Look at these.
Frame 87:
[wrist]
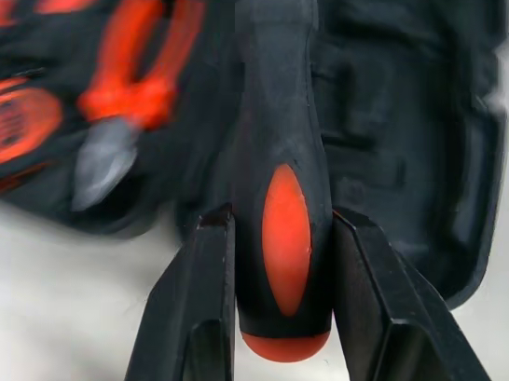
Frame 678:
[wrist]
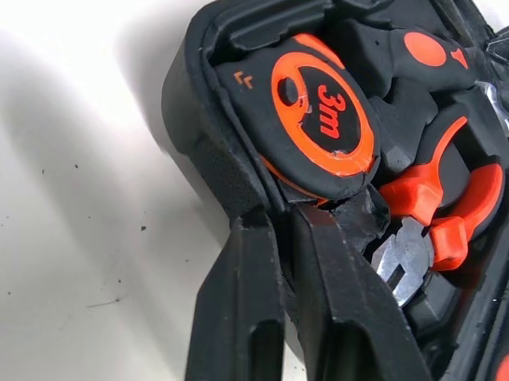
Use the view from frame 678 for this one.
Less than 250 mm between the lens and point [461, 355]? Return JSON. {"estimate": true}
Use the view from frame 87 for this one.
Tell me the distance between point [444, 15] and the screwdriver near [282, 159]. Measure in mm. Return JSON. {"estimate_mm": 191}
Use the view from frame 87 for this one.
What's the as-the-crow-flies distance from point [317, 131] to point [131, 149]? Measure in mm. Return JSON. {"estimate_mm": 125}
